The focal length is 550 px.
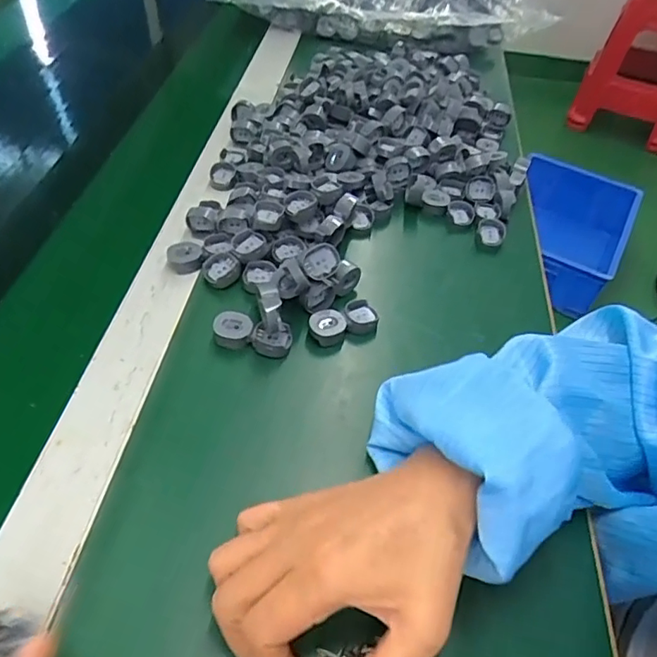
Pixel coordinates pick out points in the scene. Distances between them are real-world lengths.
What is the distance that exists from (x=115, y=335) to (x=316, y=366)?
5.95 inches

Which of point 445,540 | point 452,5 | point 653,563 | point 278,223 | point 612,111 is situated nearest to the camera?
point 445,540

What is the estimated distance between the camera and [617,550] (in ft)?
1.050

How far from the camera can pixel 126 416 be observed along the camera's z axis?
14.23 inches

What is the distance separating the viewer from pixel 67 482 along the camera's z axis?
33.0 centimetres

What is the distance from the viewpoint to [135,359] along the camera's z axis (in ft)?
1.294

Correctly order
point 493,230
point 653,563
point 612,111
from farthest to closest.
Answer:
1. point 612,111
2. point 493,230
3. point 653,563

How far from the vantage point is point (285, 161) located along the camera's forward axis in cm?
52.0

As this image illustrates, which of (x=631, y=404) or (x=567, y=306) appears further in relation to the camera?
(x=567, y=306)

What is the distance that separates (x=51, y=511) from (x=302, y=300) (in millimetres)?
220

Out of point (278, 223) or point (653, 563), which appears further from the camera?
point (278, 223)

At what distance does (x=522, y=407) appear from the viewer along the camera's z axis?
0.280 meters

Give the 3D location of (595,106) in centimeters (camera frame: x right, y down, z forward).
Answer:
(99.0, -82.5, 203.1)

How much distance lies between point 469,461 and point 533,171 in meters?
1.601

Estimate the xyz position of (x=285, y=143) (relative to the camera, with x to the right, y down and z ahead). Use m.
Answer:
(-0.041, -0.176, 0.522)

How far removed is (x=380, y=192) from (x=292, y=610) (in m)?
0.384

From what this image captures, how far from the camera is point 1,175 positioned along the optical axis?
745 millimetres

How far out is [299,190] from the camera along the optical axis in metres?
0.476

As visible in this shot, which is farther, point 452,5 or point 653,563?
point 452,5

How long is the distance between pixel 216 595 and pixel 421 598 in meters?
0.099

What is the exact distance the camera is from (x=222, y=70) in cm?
80.9

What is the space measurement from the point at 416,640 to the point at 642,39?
2380 mm

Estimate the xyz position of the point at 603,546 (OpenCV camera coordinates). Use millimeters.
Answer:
(168, 133, 333)
